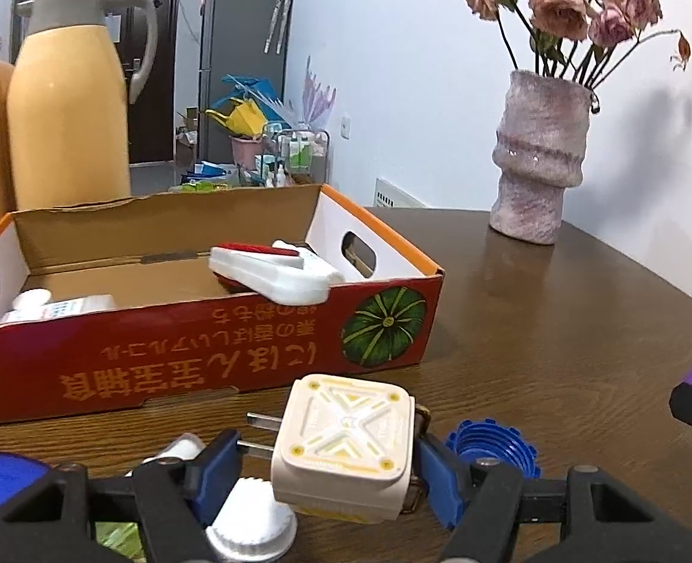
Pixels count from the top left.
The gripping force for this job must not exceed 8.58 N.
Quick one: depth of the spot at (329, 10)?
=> 193.8cm
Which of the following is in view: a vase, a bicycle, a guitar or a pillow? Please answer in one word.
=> Vase
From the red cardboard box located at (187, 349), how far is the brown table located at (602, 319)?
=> 40.2cm
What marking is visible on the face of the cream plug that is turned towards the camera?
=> The face of the plug bears a raised X-shaped pattern with yellow accents.
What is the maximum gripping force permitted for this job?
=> The maximum gripping force permitted is 8.58 N.
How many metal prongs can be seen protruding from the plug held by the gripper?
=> Two metal prongs can be seen protruding from the plug.
